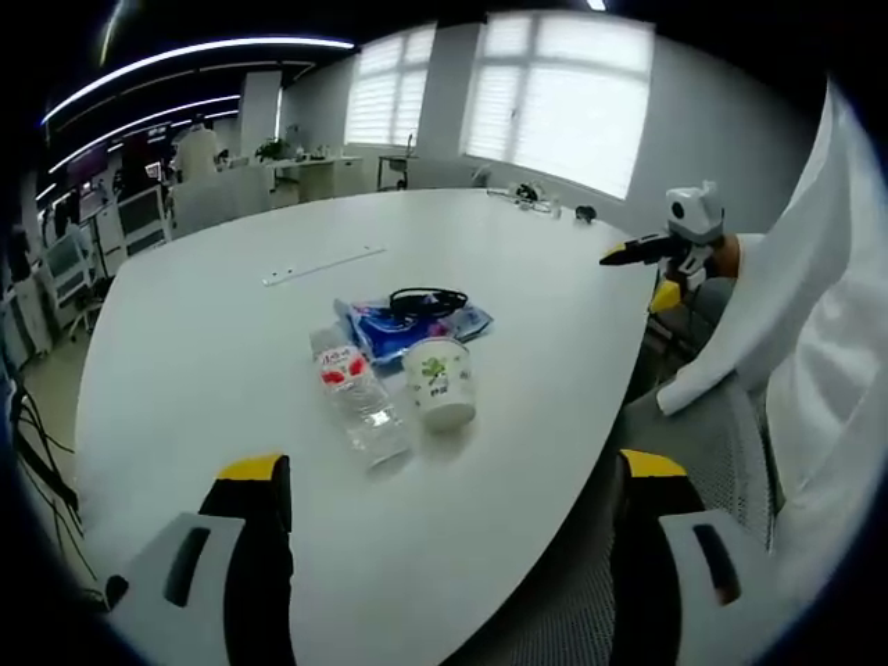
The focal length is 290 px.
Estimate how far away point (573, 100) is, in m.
1.76
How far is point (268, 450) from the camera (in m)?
0.23
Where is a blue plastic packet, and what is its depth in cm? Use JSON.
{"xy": [383, 336], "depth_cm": 36.6}
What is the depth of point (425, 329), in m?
0.40
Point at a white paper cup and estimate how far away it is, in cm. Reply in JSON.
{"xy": [436, 361], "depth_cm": 29.3}
